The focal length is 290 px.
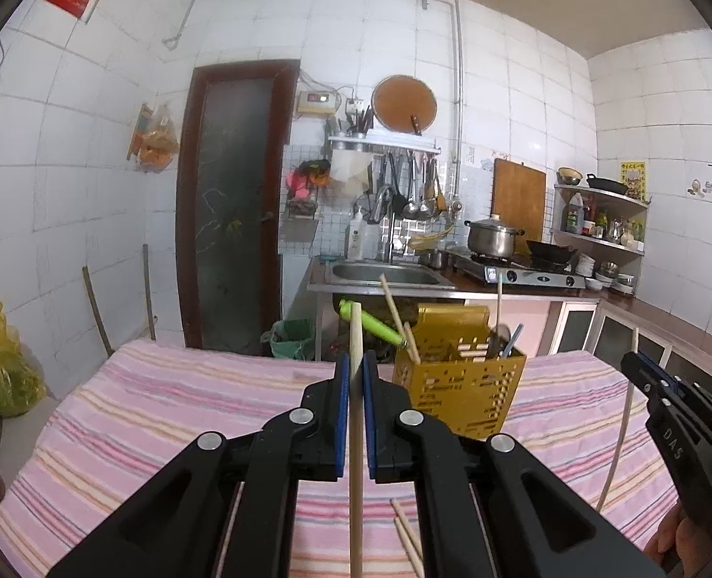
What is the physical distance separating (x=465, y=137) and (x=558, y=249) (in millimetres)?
821

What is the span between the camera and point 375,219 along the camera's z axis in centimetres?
143.3

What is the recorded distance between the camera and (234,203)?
57.91 inches

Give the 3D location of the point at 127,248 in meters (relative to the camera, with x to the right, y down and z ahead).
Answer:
(-1.269, -0.224, 1.257)

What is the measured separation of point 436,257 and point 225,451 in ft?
5.09

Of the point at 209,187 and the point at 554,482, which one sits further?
the point at 209,187

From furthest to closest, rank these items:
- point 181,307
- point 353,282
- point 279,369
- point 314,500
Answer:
1. point 181,307
2. point 353,282
3. point 279,369
4. point 314,500

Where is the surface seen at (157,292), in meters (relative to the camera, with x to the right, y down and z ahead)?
(-1.240, 0.024, 1.533)

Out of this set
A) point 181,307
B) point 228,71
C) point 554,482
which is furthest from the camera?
point 181,307

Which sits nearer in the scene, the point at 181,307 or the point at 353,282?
the point at 353,282

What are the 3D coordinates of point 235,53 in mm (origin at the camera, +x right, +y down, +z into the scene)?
(-701, -1376, 1191)

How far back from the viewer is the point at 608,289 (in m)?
1.44

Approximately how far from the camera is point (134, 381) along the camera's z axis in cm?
34.8

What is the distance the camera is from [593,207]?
1.45 meters

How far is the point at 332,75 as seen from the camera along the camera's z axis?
1.30 metres

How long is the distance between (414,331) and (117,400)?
0.43 metres

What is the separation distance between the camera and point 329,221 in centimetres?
152.4

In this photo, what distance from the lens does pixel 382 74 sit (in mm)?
1326

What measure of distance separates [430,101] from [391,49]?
41.1 cm

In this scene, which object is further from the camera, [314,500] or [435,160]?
[435,160]

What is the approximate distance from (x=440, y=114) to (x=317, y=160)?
765mm

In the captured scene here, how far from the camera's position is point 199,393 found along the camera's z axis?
1.203ft

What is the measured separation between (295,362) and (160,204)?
1.51 metres
